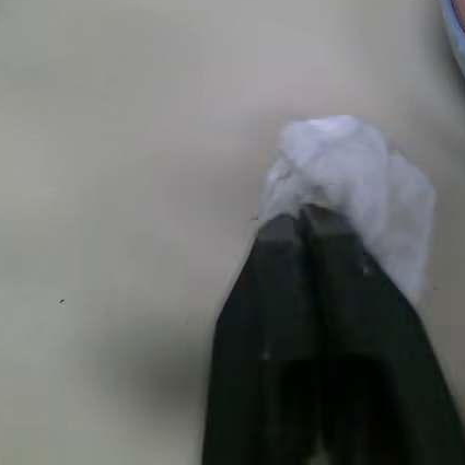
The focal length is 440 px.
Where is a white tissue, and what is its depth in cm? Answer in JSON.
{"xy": [337, 164], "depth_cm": 9.4}
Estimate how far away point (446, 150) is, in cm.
12.8
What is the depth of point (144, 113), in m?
0.146
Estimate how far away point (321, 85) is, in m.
0.148
